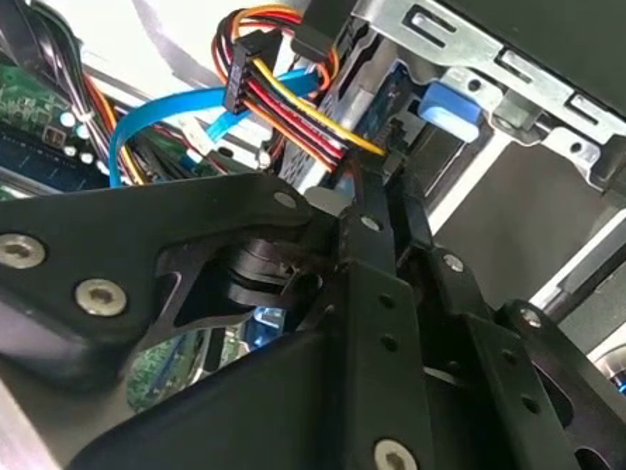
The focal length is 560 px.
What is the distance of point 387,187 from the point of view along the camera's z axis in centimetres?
15.0

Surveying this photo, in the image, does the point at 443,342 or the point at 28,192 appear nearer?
the point at 443,342

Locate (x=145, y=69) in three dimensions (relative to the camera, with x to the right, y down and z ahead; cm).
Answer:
(-9.1, -9.0, 30.6)

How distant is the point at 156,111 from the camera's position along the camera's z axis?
170 millimetres

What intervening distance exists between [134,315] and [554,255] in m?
0.145

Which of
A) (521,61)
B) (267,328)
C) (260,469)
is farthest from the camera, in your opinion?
(267,328)

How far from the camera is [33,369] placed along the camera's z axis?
69 mm

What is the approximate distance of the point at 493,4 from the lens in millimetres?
116

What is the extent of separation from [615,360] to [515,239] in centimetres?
27.5

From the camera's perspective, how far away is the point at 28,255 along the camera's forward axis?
7.2 cm

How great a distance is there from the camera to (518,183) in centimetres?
23.9

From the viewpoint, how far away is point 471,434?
3.24 inches

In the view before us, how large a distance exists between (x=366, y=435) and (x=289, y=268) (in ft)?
0.166

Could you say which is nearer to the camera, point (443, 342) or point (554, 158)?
point (443, 342)

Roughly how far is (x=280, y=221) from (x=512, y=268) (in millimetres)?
127

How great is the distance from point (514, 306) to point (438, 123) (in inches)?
2.08

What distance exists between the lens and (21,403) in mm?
66

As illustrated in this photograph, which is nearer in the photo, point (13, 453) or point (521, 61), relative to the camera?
point (13, 453)

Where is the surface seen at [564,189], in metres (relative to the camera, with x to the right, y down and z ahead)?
(0.090, -0.016, 0.196)

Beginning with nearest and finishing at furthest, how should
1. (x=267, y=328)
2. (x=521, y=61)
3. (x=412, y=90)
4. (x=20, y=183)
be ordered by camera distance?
(x=521, y=61), (x=412, y=90), (x=267, y=328), (x=20, y=183)

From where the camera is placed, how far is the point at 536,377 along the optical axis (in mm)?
89

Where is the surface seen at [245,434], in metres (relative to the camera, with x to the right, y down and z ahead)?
(-0.008, 0.024, 0.067)

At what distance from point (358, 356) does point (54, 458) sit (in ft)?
0.124
